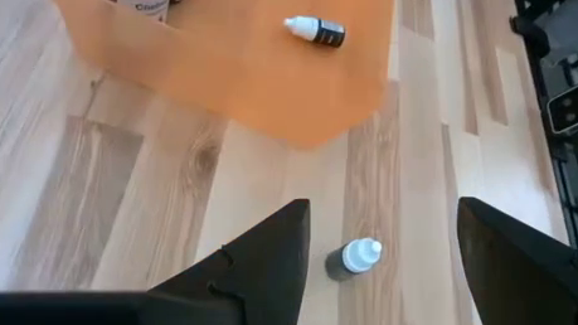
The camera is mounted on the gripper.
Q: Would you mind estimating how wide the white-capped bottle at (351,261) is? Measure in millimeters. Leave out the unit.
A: 17
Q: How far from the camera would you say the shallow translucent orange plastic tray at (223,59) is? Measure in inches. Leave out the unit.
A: 8.4
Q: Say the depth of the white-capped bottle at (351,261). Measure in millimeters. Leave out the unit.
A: 230
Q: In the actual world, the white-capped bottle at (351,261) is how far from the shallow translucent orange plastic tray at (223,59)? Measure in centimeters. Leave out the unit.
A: 13.0
